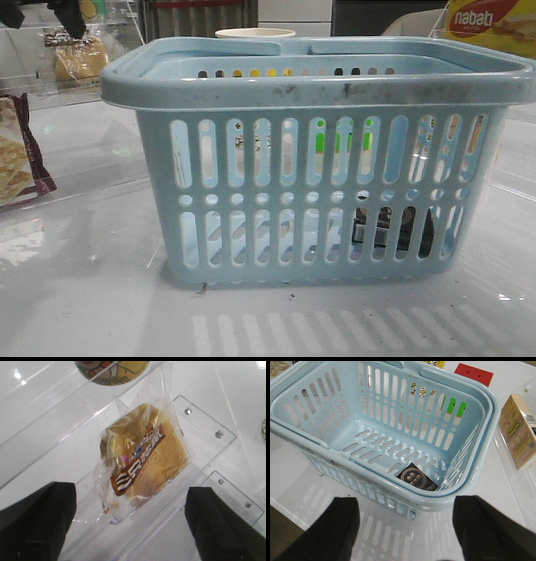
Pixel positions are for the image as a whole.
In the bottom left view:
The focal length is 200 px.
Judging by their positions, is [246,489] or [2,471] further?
[246,489]

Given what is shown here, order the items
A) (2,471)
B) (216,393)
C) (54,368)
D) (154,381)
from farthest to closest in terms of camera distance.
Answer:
(54,368)
(216,393)
(154,381)
(2,471)

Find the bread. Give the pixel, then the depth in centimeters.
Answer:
(143, 455), 15.1 centimeters

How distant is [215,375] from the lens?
411 millimetres

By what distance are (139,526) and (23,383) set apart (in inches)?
15.54

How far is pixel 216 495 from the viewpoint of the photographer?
10.1cm

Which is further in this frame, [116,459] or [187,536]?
[187,536]

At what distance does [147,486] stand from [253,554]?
12.3cm

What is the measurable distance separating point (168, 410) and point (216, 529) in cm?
10.9

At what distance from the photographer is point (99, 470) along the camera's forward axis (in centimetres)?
16.3

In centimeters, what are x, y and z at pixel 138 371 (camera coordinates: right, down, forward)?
(0.4, -6.2, 16.0)

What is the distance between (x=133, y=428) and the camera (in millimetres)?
155

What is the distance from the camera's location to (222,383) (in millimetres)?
401

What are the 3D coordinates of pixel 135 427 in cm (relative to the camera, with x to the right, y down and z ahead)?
(0.2, -1.9, 15.5)

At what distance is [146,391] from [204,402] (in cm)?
25.4

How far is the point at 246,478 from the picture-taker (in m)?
0.32

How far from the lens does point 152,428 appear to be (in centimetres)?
15.2

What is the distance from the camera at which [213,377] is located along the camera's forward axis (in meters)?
0.41
